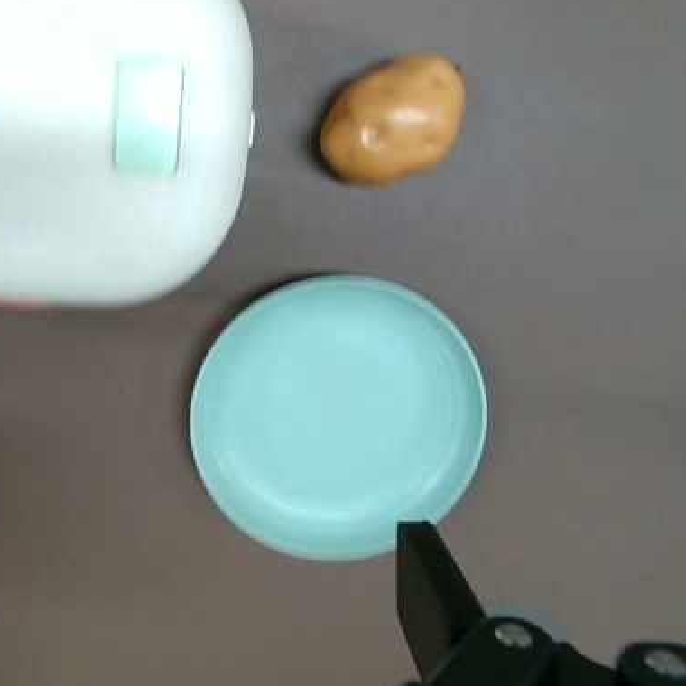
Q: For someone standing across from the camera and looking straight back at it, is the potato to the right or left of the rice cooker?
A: Left.
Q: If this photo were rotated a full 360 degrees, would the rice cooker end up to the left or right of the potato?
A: Left.
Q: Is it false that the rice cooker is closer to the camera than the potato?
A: No.
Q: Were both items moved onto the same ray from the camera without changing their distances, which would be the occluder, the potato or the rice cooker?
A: The rice cooker.
